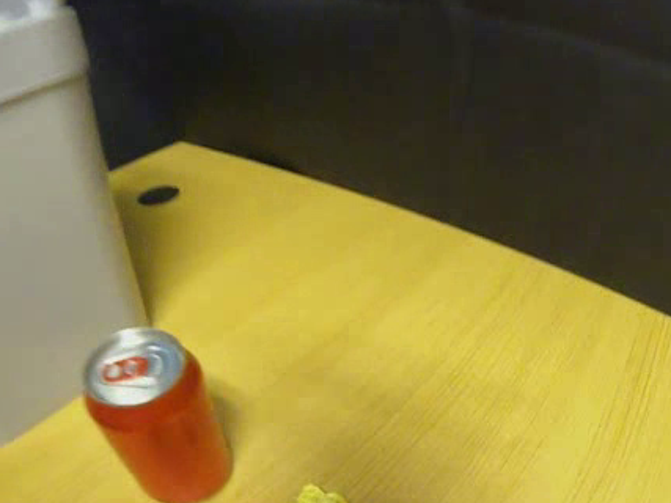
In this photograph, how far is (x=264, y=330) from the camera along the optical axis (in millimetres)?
376

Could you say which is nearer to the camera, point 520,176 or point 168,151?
point 520,176

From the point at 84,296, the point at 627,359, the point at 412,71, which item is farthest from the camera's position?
the point at 412,71

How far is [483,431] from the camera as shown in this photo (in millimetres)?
297

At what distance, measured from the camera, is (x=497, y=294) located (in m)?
0.42

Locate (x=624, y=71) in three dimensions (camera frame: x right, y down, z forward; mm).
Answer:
(221, -162, 315)

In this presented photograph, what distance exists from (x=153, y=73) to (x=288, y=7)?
247 millimetres

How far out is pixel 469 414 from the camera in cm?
31.0

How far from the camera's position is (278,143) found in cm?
58.6

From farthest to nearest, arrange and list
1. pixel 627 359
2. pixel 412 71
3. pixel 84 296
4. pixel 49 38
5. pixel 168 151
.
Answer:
pixel 168 151 → pixel 412 71 → pixel 627 359 → pixel 84 296 → pixel 49 38

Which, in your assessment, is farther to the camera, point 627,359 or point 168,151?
point 168,151

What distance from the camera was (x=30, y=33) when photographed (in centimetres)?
19.4

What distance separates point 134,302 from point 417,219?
309 millimetres

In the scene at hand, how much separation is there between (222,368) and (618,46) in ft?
1.33

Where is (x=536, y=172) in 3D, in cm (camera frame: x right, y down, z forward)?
(17.7, -8.3, 41.7)

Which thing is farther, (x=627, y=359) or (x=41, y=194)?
(x=627, y=359)

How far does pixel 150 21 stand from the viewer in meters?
0.53

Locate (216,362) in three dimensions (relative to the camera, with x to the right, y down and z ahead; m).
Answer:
(-0.086, 0.090, 0.346)

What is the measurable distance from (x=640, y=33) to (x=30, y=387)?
516 millimetres

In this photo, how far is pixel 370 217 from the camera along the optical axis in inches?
20.68

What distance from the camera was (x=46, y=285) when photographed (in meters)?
0.27

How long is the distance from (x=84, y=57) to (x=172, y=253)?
27.3 cm
